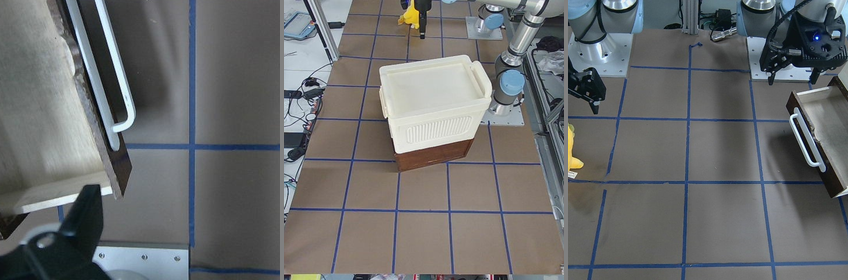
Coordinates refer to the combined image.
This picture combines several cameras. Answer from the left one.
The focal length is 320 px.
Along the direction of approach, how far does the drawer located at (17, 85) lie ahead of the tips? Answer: 23.1 cm in the pointing direction.
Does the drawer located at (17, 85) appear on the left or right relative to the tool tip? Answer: Going by the photo, left.
